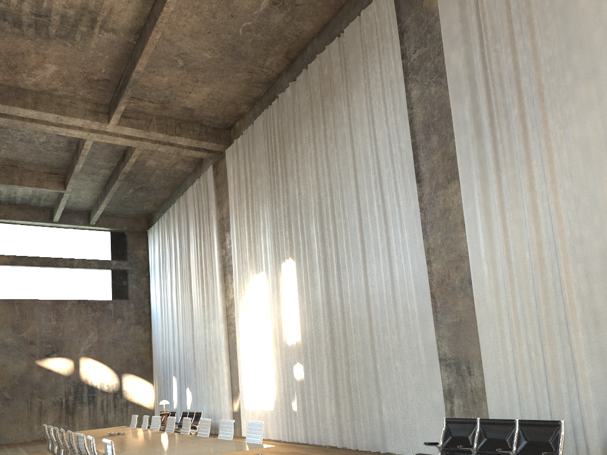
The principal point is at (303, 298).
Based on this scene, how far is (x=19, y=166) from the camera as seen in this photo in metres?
17.5

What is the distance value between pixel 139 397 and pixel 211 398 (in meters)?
7.38

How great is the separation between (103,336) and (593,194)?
20130mm

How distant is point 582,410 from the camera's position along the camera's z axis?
21.1ft

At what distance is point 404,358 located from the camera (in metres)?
9.24

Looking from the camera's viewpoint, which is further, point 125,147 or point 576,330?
point 125,147

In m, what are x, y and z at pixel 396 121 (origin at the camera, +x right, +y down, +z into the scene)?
(1.69, -3.20, 9.46)

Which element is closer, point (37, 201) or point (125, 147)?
point (125, 147)

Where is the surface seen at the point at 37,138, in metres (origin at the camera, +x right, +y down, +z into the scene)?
(-8.04, -4.83, 15.75)

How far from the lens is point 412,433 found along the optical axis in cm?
902

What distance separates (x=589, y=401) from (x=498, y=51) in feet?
16.7

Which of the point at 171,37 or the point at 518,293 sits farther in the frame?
the point at 171,37

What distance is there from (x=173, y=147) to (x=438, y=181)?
32.1 feet

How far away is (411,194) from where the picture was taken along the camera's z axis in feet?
30.0

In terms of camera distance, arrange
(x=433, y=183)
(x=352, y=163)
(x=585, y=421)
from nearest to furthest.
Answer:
(x=585, y=421)
(x=433, y=183)
(x=352, y=163)

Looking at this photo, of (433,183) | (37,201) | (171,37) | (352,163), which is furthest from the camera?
(37,201)

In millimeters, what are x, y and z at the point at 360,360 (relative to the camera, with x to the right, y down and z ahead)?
(1120, 1239, 10304)

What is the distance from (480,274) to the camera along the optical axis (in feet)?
25.7

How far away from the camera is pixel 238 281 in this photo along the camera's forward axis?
15.1 m

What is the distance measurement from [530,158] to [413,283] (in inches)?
109

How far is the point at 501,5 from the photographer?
755cm

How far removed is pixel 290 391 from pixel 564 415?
22.9 feet

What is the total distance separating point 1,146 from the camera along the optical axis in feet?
52.7
